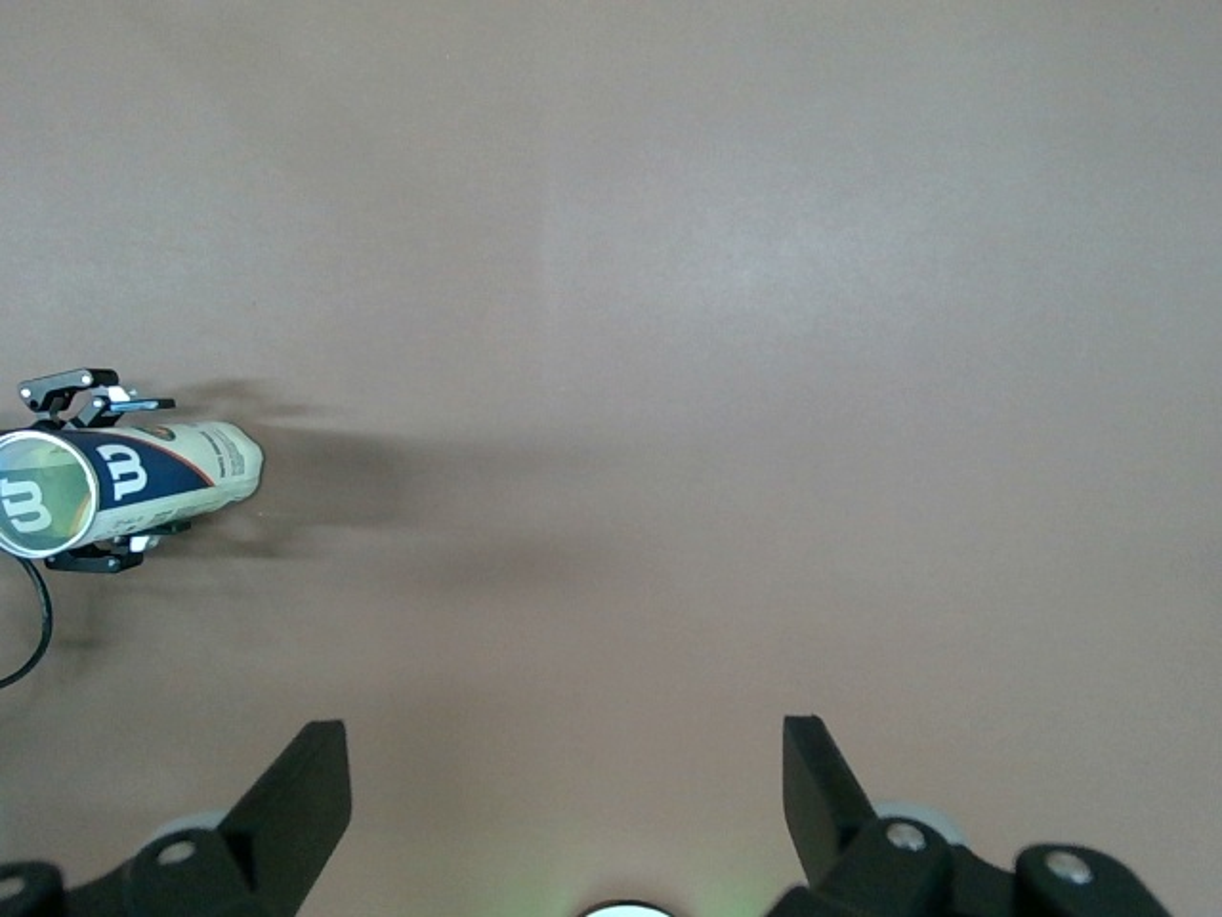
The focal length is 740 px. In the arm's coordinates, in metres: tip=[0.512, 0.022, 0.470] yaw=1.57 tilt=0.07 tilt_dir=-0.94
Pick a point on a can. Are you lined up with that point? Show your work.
Can: pixel (73, 486)
Spot straight below the gripper: (627, 445)
Error right in the picture ≈ -0.331 m
Error up in the picture ≈ 0.004 m
Picture right, in the arm's axes = (cos(yaw), sin(yaw)) = (cos(1.57), sin(1.57)) = (0.001, 1.000)
Picture up, in the arm's axes = (-sin(yaw), cos(yaw)) = (-1.000, 0.001)
Move = error right · picture right + error up · picture up = -0.331 · (0.001, 1.000) + 0.004 · (-1.000, 0.001) = (-0.004, -0.331) m
Goal = tip + move = (0.512, 0.022) + (-0.004, -0.331) = (0.508, -0.309) m
Length of the move = √((-0.004)² + (-0.331)²) = 0.331 m
Lined up (within 0.02 m)? 0.331 ≥ 0.02, so no
